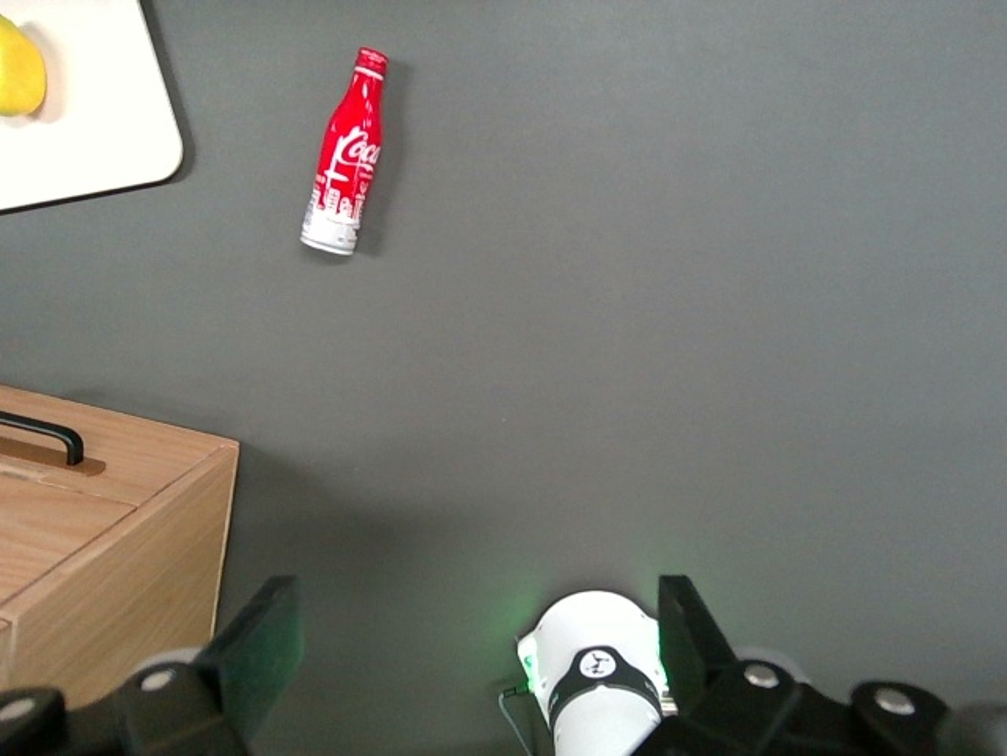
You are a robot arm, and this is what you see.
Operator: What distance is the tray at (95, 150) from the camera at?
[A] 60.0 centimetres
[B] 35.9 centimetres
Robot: [A]
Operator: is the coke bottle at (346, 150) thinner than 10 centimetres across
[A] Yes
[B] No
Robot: [A]
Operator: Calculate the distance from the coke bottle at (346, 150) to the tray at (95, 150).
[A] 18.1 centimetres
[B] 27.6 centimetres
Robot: [B]
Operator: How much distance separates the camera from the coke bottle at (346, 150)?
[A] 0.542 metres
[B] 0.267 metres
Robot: [A]
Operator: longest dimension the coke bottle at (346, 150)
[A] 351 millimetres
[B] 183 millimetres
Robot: [B]
